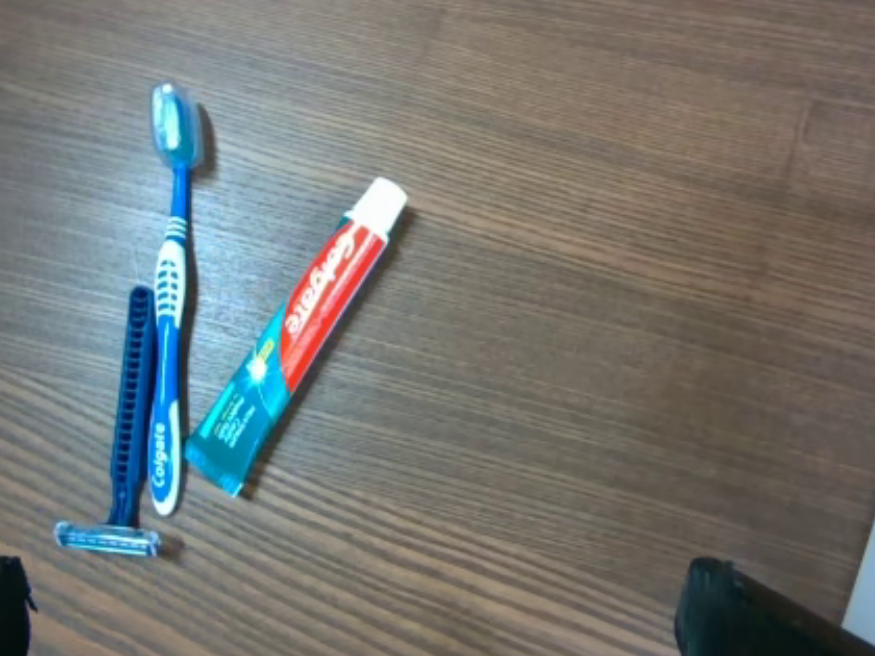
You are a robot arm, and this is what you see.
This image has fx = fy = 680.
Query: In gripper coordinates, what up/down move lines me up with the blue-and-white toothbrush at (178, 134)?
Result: Shift 28 mm up.
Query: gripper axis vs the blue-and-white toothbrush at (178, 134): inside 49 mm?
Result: No.
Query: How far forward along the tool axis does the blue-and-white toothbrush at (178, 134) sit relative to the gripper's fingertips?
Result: 237 mm along the approach axis.
